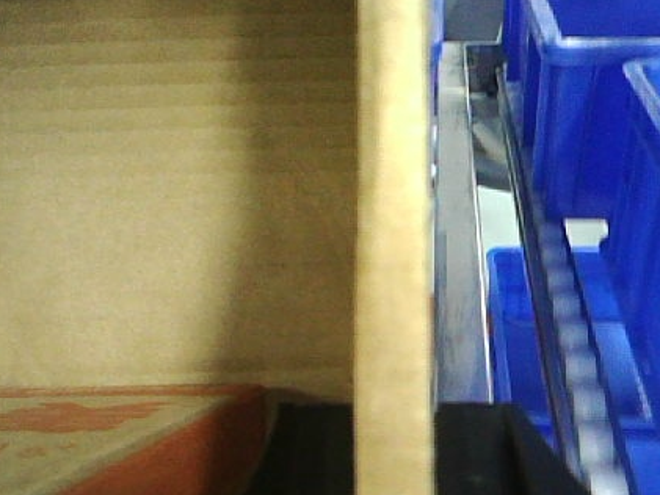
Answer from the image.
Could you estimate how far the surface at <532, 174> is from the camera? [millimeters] 737 mm.
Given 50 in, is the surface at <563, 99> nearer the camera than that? Yes.
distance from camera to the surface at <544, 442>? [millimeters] 99 mm.
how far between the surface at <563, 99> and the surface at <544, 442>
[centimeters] 58.2 cm.
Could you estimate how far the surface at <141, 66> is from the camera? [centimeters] 27.6 cm.
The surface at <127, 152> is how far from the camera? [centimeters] 27.1 cm.
